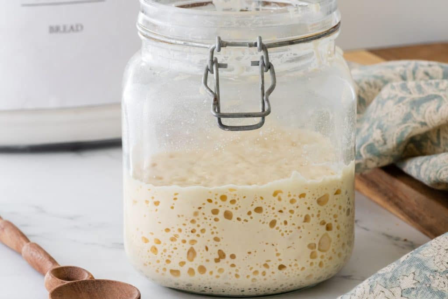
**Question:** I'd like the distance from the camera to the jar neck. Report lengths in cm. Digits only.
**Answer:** 50.6

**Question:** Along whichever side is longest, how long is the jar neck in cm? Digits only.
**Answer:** 9.8

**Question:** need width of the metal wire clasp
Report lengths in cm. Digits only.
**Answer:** 3.4

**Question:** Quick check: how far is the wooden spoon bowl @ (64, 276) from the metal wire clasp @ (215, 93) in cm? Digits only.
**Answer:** 13.2

